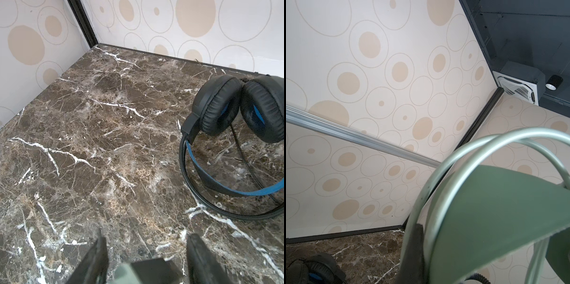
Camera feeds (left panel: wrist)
### The black headset near [267, 112], left of the hand or right of it?
right

### How close are the fingertips to the dark block near [158, 273], distance-wise, in millimeters? Leave out the unit.
16

### fingertips to the black headset near [267, 112], forward component along the gripper's pointing direction only, in millimeters? Leave out the unit.
179

